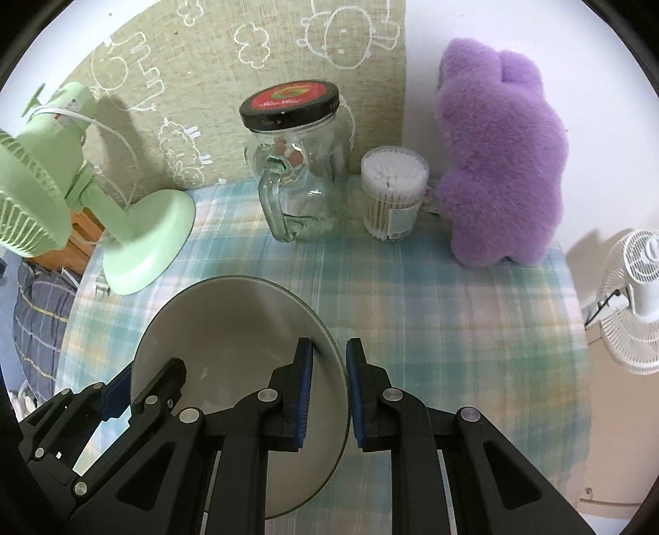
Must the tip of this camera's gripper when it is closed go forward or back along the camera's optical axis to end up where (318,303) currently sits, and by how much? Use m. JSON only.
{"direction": "forward", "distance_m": 0.091}

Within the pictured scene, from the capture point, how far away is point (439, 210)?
20.8 cm

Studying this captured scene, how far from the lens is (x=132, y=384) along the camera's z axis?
0.345 feet

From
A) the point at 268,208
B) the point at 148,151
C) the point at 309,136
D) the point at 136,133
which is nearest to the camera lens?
the point at 309,136

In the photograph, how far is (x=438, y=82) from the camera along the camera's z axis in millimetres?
179

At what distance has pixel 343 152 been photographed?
181mm

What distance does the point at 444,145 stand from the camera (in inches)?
7.37

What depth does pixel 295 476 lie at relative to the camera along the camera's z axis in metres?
0.097

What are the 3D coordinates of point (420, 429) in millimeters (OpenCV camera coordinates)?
(27, 43, 61)

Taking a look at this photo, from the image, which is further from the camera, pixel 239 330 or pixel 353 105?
pixel 353 105

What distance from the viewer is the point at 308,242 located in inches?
9.86

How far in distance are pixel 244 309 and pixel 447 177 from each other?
0.192 meters

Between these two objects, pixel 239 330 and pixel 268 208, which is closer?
pixel 239 330

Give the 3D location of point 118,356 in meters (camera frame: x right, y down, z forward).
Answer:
(-0.244, 0.087, 0.212)

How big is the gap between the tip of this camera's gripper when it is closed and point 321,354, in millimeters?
18

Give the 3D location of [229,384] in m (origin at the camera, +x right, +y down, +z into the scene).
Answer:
(-0.068, 0.070, 0.155)

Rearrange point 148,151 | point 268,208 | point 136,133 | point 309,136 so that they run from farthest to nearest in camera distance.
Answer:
point 148,151, point 136,133, point 268,208, point 309,136

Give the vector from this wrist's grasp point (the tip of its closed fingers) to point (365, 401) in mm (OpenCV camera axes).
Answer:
(11, 3, -52)

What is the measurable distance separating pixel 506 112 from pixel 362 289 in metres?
0.199

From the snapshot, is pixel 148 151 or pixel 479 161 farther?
pixel 148 151

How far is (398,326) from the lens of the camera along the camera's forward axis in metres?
0.202

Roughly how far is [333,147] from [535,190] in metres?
0.166

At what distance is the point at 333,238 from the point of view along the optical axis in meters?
0.250

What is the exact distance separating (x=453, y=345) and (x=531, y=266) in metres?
0.137

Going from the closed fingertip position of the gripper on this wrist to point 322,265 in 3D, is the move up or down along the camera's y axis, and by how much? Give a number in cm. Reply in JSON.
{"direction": "up", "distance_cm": 5.2}

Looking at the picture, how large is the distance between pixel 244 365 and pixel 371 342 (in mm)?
100

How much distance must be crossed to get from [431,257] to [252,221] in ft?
0.648
